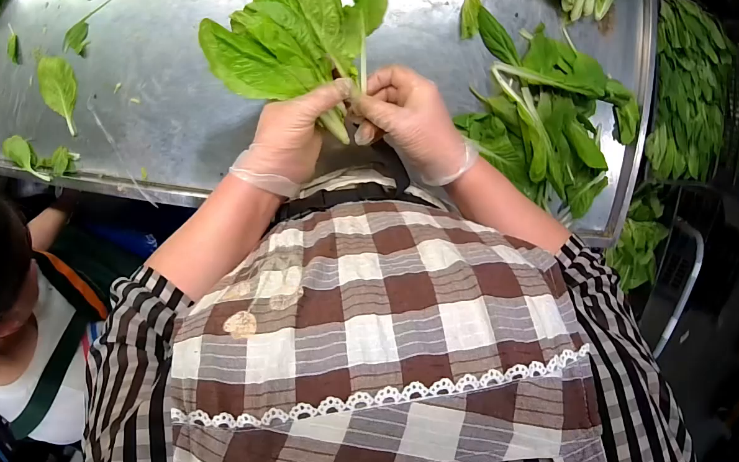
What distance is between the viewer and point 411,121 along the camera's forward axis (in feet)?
1.16

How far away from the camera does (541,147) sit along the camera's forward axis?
1.540 ft

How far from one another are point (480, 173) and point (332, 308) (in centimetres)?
21.2

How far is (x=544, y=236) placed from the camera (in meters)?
0.36

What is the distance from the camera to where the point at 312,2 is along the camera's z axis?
0.944 feet

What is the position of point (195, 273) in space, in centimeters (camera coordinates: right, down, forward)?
(-15.3, 4.1, 31.2)

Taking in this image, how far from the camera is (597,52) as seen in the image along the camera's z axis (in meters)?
0.48

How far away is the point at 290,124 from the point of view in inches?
13.36

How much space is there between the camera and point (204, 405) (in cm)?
18.0

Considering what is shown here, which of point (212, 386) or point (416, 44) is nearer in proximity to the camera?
point (212, 386)

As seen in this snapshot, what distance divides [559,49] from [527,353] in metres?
0.46

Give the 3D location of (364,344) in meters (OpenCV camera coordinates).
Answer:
(-0.001, 0.065, 0.211)

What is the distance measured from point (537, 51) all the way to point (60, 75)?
727 millimetres

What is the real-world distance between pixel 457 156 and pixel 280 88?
0.19 m

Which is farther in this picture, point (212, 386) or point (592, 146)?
point (592, 146)

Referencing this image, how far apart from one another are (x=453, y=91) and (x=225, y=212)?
13.97 inches

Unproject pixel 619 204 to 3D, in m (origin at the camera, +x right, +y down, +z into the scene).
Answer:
(0.445, -0.031, 0.567)

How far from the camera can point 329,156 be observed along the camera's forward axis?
54.5 centimetres

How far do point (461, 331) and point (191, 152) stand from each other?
1.468 ft

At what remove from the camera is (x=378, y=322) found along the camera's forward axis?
22.2cm
